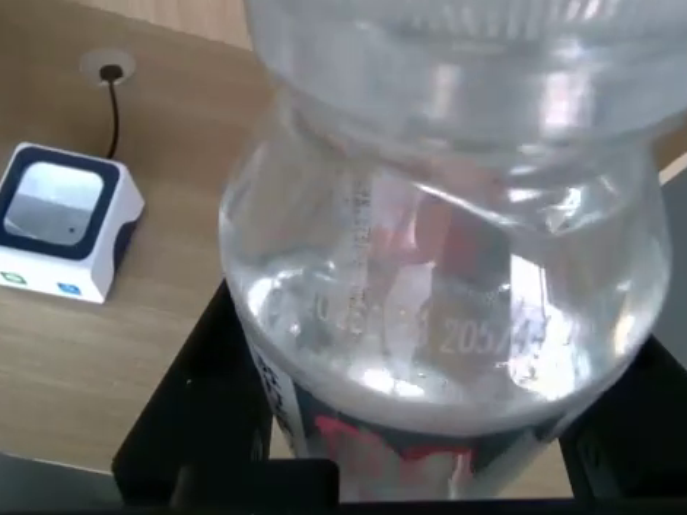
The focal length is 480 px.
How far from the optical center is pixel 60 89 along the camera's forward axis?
1.655 ft

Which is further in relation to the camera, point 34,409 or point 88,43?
point 88,43

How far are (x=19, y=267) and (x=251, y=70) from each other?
34.4 centimetres

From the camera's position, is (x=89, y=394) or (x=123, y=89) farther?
(x=123, y=89)

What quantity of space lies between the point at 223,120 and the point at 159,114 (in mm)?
68

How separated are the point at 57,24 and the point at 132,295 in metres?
0.354

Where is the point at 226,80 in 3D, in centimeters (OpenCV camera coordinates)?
(-13.9, -21.1, 56.8)

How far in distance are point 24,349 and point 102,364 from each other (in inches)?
2.61

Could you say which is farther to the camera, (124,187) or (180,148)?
(180,148)

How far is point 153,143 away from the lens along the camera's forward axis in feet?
1.637

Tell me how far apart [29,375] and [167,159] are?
0.768ft

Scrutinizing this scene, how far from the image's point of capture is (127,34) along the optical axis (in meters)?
0.572

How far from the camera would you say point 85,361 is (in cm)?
40.4

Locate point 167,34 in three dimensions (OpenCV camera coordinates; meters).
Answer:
(-0.217, -0.275, 0.586)

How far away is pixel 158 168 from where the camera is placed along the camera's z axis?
19.13 inches

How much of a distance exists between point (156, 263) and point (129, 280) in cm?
2.8

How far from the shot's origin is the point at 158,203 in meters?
0.469

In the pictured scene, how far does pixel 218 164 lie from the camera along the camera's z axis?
20.00 inches

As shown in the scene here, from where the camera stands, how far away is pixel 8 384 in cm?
39.0

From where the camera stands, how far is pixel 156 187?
47.6 cm

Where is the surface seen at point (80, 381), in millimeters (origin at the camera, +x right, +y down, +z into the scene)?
(-217, 103, 397)
